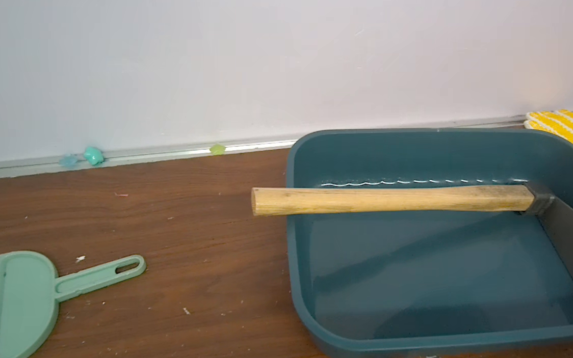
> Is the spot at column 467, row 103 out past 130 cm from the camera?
No
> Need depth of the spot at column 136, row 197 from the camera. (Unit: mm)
Somewhere near 442 mm.
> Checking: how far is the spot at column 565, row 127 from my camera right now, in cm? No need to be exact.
Estimated at 50 cm.
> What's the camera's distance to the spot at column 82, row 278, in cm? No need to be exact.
Close to 36 cm.
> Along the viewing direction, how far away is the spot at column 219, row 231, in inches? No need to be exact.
It's 16 in away.
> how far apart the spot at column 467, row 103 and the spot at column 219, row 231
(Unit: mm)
My estimate is 419 mm.
